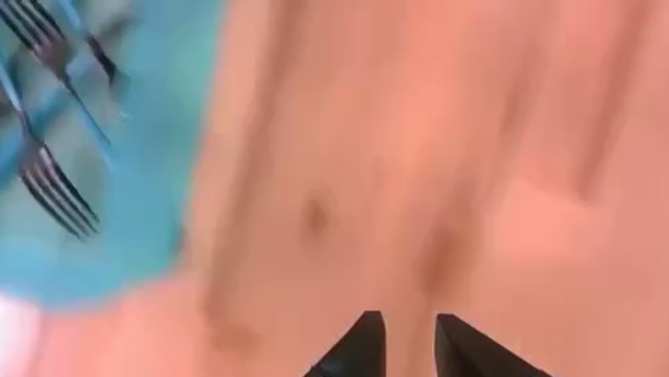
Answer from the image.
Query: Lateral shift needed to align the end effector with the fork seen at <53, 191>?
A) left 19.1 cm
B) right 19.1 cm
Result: A
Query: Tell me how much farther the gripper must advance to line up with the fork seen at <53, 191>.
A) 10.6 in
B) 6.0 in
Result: B
